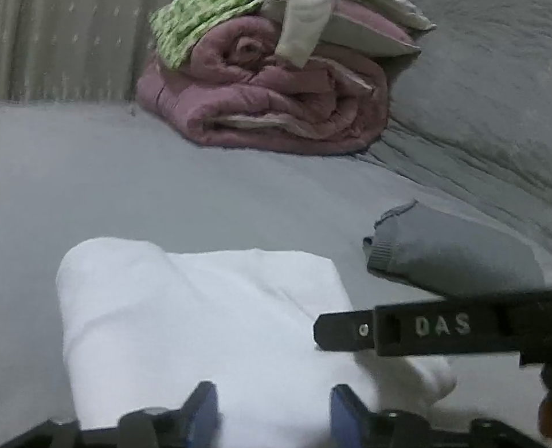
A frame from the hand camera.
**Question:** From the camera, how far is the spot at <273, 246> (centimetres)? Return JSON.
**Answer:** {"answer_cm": 44.0}

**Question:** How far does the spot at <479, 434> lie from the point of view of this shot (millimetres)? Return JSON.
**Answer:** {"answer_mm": 80}

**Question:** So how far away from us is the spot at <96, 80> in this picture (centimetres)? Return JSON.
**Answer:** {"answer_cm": 213.5}

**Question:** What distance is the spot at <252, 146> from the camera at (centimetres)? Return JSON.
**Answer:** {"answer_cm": 92.2}

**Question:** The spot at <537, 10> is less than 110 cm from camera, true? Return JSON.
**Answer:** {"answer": true}

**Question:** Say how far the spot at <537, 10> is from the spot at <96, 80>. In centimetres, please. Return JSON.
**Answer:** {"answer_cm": 210.7}

